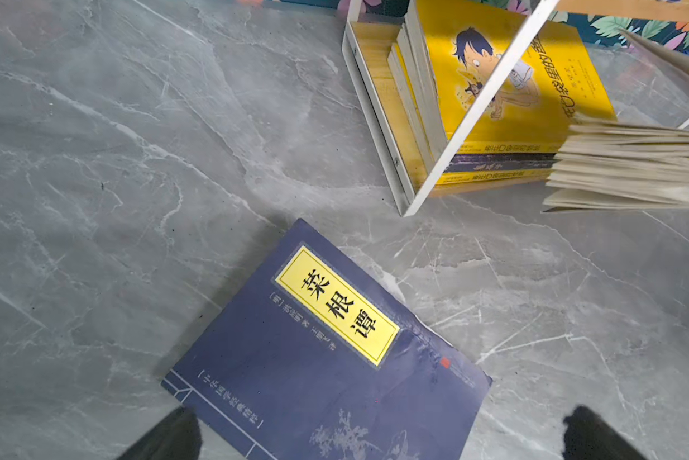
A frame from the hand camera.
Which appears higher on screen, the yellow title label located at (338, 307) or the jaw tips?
the yellow title label located at (338, 307)
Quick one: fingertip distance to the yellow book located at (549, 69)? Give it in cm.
37.8 cm
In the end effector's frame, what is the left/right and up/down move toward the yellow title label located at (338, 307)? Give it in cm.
left: 3.0 cm, down: 8.7 cm
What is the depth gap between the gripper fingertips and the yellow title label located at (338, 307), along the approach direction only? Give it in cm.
15.2 cm
